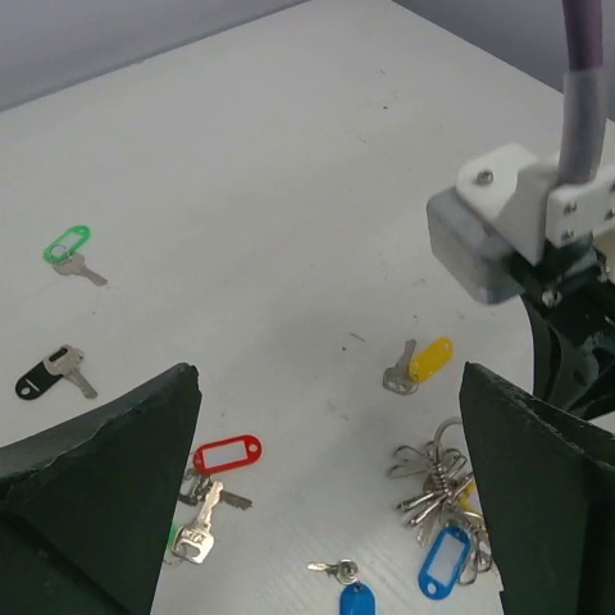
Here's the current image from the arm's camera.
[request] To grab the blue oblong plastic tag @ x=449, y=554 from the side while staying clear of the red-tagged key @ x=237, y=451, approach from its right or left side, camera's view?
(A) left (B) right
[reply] (B)
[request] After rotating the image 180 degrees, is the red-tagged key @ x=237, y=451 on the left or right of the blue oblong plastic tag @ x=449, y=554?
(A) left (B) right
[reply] (B)
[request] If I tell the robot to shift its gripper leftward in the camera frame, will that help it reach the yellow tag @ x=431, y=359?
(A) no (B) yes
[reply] (A)
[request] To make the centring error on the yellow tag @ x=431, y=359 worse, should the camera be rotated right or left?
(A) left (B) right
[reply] (A)
